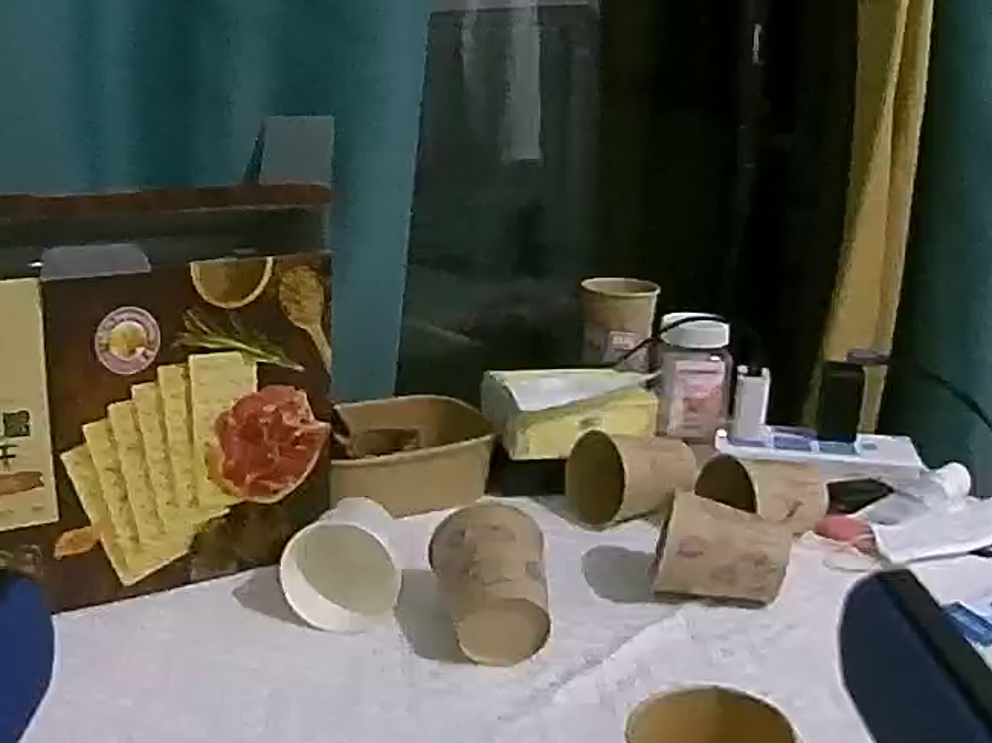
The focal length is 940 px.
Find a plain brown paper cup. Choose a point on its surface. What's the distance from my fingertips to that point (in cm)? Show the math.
Where the fingertips would meet: at (441, 548), depth ≈ 13.1 cm
Plain brown paper cup: at (618, 478), depth ≈ 71.9 cm
Ahead = object depth − fingertip depth = 71.9 − 13.1 = 58.8 cm
Right of the fingertips ≈ 13.8 cm
Down from the fingertips ≈ 10.2 cm
Distance = √(ahead² + right² + down²) = √(58.8² + 13.8² + 10.2²) = 61.3 cm
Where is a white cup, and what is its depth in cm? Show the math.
Pixel: (339, 568)
Edge pixels: (279, 575), (396, 558)
Apparent span = √((396 − 279)² + (575 − 558)²) = 118 px
True span ≈ 7.4 cm
Depth = focal length × true span ÷ apparent span = 940 × 7.4 ÷ 118 = 58.9 cm
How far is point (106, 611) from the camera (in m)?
0.555
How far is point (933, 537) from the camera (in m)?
0.647
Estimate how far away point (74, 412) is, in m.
0.530
